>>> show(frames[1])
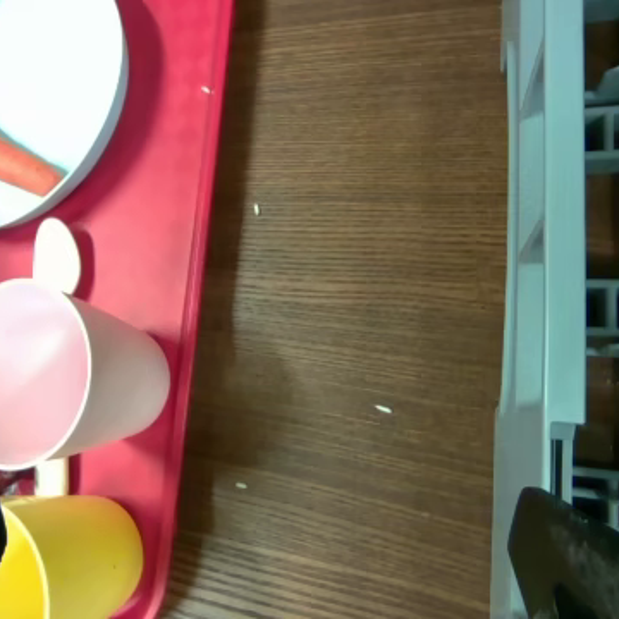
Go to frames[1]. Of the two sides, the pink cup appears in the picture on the left.
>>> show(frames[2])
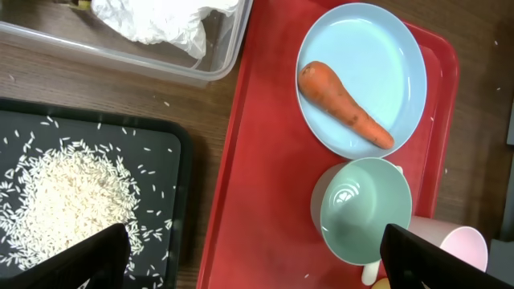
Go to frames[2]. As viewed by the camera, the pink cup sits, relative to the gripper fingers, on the right.
